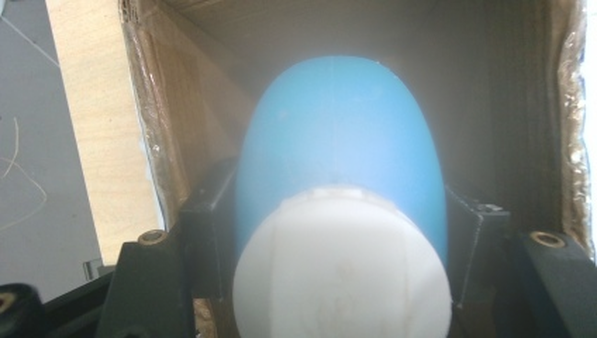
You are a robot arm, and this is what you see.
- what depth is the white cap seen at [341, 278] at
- 5.7 cm, roughly.
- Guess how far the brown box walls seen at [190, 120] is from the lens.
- It's roughly 9.5 cm from the lens.
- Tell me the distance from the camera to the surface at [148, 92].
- Estimated at 7.9 cm.
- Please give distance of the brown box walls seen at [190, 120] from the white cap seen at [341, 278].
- It comes to 6.6 cm.
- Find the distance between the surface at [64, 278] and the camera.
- Approximately 110.0 cm.
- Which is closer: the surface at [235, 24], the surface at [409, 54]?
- That's the surface at [235, 24].
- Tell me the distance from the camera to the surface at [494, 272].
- I'd estimate 7.5 cm.
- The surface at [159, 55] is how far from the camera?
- Estimated at 8.1 cm.
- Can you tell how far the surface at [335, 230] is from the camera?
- The camera is 6.0 cm from the surface at [335, 230].
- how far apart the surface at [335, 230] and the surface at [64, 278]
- It comes to 140.2 cm.
